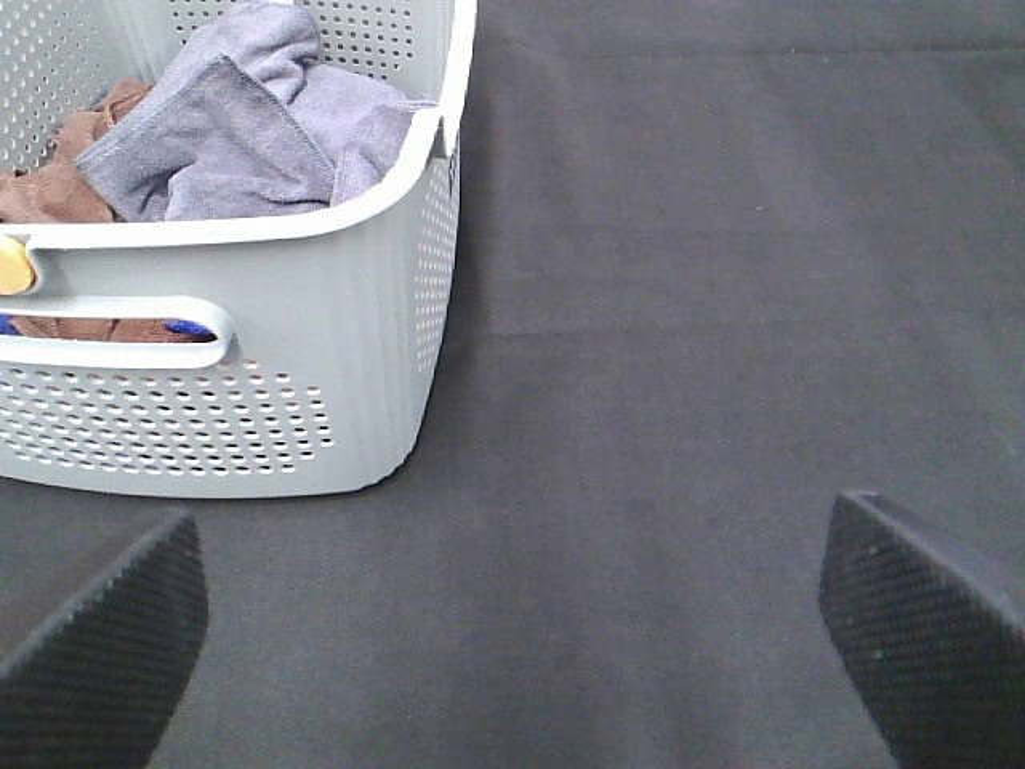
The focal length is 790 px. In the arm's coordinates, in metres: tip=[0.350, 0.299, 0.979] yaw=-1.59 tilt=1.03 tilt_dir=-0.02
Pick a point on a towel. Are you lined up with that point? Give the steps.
Towel: pixel (239, 135)
Where the gripper would land, going straight down: below the picture
Error right in the picture ≈ -0.144 m
Error up in the picture ≈ 0.312 m
Picture right, in the arm's axes = (cos(yaw), sin(yaw)) = (cos(-1.59), sin(-1.59)) = (-0.019, -1.000)
Picture up, in the arm's axes = (-sin(yaw), cos(yaw)) = (1.000, -0.019)
Move = error right · picture right + error up · picture up = -0.144 · (-0.019, -1.000) + 0.312 · (1.000, -0.019) = (0.315, 0.138) m
Target = tip + move = (0.350, 0.299) + (0.315, 0.138) = (0.665, 0.437) m
Distance to move = √(0.315² + 0.138²) = 0.344 m
Lined up (within 0.02 m)? 0.344 ≥ 0.02, so no
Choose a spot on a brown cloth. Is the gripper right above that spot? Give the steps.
Brown cloth: pixel (50, 185)
Where the gripper would land, going straight down: below the picture
Error right in the picture ≈ -0.256 m
Error up in the picture ≈ 0.303 m
Picture right, in the arm's axes = (cos(yaw), sin(yaw)) = (cos(-1.59), sin(-1.59)) = (-0.019, -1.000)
Picture up, in the arm's axes = (-sin(yaw), cos(yaw)) = (1.000, -0.019)
Move = error right · picture right + error up · picture up = -0.256 · (-0.019, -1.000) + 0.303 · (1.000, -0.019) = (0.308, 0.250) m
Target = tip + move = (0.350, 0.299) + (0.308, 0.250) = (0.658, 0.549) m
Distance to move = √(0.308² + 0.250²) = 0.397 m
Lined up (within 0.02 m)? 0.397 ≥ 0.02, so no
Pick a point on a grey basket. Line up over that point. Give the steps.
Grey basket: pixel (321, 367)
Where the gripper would land, going straight down: below the picture
Error right in the picture ≈ -0.072 m
Error up in the picture ≈ 0.138 m
Picture right, in the arm's axes = (cos(yaw), sin(yaw)) = (cos(-1.59), sin(-1.59)) = (-0.019, -1.000)
Picture up, in the arm's axes = (-sin(yaw), cos(yaw)) = (1.000, -0.019)
Move = error right · picture right + error up · picture up = -0.072 · (-0.019, -1.000) + 0.138 · (1.000, -0.019) = (0.139, 0.069) m
Target = tip + move = (0.350, 0.299) + (0.139, 0.069) = (0.489, 0.368) m
Distance to move = √(0.139² + 0.069²) = 0.155 m
Lined up already (within 0.02 m)? 0.155 ≥ 0.02, so no
